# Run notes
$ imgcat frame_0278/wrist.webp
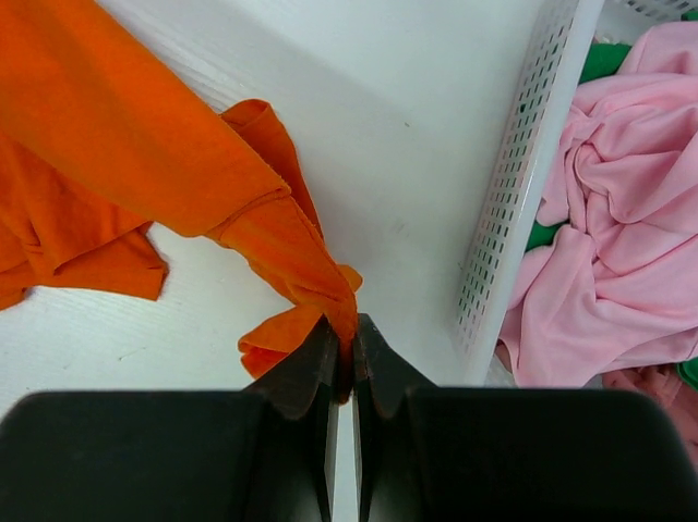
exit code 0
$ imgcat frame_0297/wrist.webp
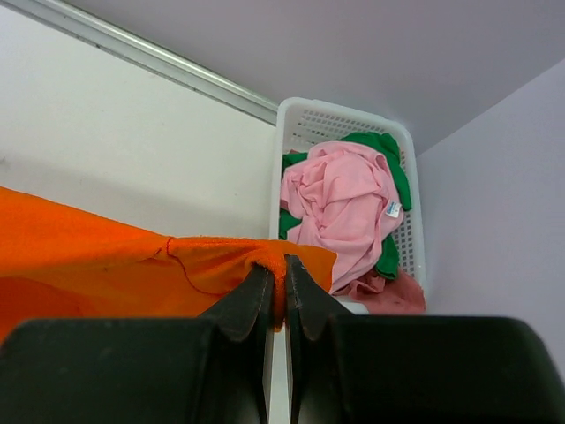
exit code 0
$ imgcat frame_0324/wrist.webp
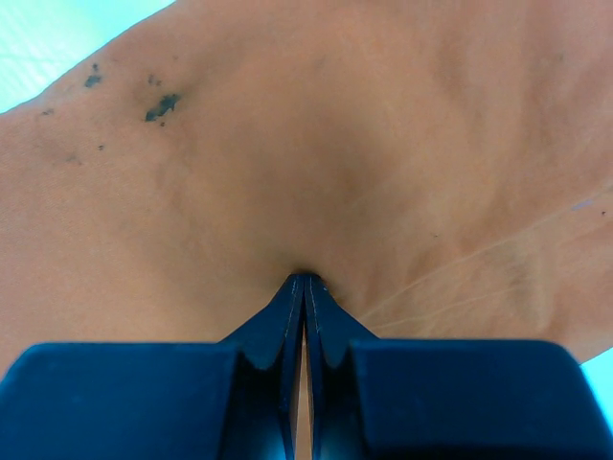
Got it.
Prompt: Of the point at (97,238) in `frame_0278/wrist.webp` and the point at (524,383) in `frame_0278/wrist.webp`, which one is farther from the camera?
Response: Probably the point at (524,383) in `frame_0278/wrist.webp`.

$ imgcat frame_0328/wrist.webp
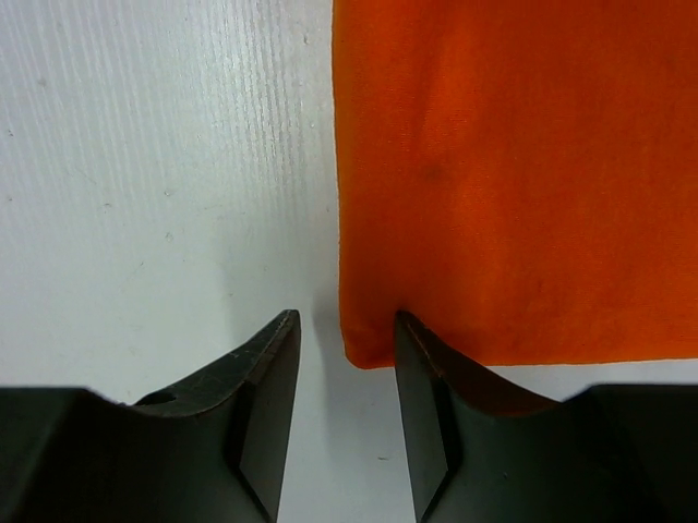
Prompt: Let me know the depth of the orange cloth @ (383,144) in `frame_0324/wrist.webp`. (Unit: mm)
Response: I'd say 128 millimetres.

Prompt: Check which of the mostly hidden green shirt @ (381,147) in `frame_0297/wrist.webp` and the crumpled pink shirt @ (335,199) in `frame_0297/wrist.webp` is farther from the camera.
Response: That's the mostly hidden green shirt.

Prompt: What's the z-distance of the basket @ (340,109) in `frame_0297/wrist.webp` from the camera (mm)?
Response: 612 millimetres or so.

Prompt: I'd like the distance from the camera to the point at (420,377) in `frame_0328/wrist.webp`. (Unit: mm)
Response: Estimated at 92 millimetres.

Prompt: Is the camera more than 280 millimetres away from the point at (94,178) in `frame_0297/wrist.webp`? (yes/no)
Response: Yes

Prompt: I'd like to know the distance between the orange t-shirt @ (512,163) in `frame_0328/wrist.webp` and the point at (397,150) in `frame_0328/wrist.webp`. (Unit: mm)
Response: ~37 millimetres

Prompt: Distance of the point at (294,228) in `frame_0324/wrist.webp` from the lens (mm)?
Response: The point at (294,228) in `frame_0324/wrist.webp` sits about 136 millimetres away.

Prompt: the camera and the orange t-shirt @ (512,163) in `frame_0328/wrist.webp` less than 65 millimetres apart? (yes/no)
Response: No

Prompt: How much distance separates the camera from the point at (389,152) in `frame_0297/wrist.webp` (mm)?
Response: Around 617 millimetres.

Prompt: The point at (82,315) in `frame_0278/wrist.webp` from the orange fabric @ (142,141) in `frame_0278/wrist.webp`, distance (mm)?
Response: 163 millimetres or so.

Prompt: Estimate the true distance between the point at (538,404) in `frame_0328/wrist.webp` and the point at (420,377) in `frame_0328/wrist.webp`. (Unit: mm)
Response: 27 millimetres

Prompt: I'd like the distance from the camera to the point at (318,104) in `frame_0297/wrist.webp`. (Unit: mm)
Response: It's about 602 millimetres away.

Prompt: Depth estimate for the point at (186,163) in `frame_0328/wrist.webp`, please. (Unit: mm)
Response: Depth: 157 millimetres.

